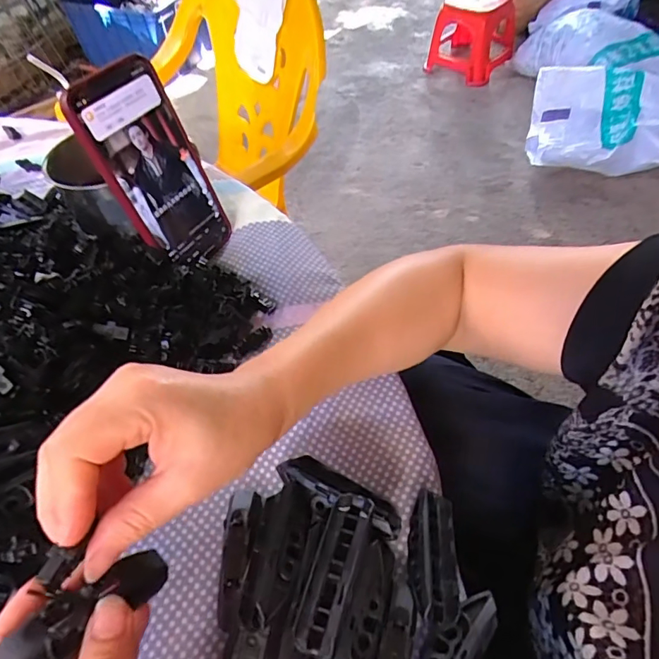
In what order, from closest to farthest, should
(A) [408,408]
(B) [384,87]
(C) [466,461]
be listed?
(A) [408,408] → (C) [466,461] → (B) [384,87]

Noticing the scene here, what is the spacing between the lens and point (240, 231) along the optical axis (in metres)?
0.45

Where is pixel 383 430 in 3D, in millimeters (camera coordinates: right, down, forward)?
(37, 70, 332)

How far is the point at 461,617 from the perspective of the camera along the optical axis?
0.25 m

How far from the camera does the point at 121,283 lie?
35.8 centimetres

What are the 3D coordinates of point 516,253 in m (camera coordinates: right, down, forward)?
(0.136, -0.055, 0.351)

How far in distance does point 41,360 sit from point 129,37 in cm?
155.3

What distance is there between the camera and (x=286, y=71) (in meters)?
0.80

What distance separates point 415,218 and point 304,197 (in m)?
0.37

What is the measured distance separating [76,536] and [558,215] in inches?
68.91

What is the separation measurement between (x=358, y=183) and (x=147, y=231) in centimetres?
131.6

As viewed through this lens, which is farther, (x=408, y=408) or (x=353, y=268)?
(x=353, y=268)

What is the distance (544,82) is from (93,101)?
7.301ft

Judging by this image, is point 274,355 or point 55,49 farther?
point 55,49

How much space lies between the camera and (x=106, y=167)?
341 mm

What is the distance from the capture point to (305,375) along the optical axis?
0.899 ft

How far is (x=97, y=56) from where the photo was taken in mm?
1576

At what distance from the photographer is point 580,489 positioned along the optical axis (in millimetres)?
359

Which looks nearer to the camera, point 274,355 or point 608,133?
point 274,355

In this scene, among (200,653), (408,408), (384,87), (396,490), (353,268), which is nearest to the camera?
(200,653)

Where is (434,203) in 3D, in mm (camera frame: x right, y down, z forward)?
(350, -421, 1615)

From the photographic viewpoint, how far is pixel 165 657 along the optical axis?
0.26 meters

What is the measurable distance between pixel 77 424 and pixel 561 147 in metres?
2.07
